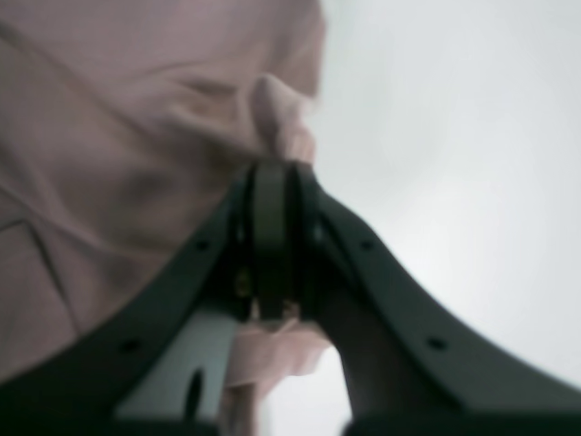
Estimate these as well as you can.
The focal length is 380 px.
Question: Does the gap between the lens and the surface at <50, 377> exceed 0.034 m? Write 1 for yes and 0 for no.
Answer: 1

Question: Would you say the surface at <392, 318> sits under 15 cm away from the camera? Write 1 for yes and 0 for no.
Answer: 1

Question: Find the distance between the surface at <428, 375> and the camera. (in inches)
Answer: About 2 in

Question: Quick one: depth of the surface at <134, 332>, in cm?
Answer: About 6 cm

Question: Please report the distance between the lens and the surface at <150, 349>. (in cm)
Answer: About 6 cm

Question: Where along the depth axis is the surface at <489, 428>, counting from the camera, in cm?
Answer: About 4 cm

